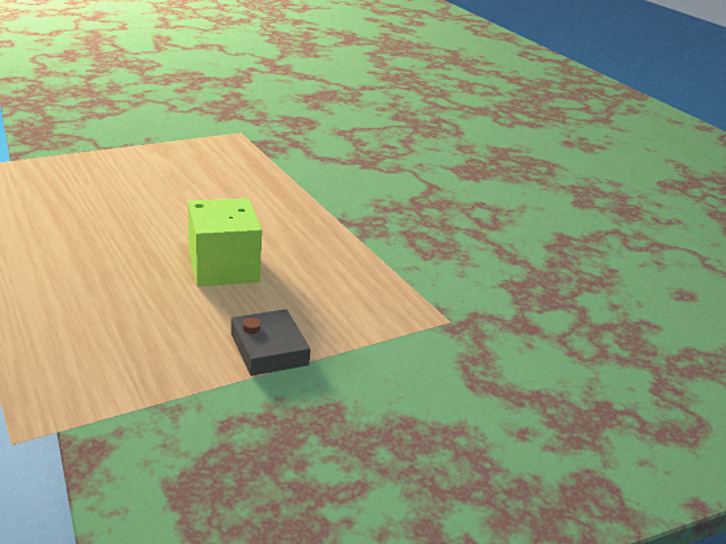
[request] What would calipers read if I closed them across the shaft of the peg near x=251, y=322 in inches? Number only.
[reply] 0.6
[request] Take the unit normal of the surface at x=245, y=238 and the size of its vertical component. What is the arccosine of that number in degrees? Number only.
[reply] 90
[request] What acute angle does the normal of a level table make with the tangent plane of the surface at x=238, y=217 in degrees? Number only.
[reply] 89
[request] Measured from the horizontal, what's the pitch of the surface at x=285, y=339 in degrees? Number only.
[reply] 0
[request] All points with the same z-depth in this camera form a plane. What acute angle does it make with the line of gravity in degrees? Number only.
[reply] 31
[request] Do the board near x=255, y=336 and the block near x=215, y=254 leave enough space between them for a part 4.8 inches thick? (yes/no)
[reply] no
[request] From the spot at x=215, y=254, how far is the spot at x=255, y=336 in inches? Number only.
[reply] 4.8
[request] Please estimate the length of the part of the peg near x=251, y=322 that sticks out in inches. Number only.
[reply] 0.3
